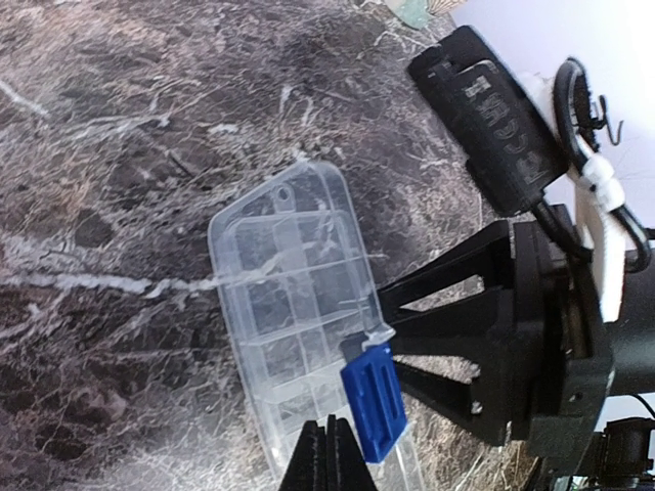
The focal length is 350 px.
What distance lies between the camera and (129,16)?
0.462 feet

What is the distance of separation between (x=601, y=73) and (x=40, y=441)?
0.664m

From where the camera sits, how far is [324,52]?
0.224m

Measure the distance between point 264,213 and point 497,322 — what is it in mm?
112

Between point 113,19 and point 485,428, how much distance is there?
0.253 m

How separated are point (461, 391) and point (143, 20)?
0.770 ft

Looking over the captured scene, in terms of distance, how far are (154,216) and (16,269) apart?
6.2 centimetres

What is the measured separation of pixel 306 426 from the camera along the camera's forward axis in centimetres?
8.4

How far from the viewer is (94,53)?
128 millimetres

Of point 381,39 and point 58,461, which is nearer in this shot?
point 58,461

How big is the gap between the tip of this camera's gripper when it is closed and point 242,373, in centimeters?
6.2

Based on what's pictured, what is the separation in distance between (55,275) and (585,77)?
0.617 ft

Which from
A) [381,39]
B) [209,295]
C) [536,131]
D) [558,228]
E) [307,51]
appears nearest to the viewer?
[536,131]

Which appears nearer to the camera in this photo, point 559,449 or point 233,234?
point 559,449

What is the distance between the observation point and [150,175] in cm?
13.8

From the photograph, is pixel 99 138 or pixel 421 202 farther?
pixel 421 202

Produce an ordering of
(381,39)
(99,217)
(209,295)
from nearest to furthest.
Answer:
(99,217), (209,295), (381,39)

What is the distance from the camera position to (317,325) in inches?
6.23

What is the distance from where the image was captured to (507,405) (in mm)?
97

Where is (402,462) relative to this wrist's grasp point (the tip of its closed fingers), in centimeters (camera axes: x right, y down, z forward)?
(5.0, 8.1, 9.4)

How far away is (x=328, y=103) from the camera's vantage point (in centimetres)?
21.3

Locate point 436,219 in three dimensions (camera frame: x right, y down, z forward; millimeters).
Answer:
(90, -21, 257)

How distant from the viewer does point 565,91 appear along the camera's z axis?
63 millimetres

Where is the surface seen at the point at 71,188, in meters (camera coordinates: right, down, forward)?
(-0.099, -0.023, 0.116)

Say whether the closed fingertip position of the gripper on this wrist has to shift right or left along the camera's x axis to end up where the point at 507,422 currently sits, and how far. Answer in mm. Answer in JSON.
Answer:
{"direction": "right", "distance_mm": 65}

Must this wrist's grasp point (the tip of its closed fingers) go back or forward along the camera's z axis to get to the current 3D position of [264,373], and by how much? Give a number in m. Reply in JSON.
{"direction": "forward", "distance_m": 0.057}

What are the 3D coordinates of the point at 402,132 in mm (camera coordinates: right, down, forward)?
(65, -88, 256)
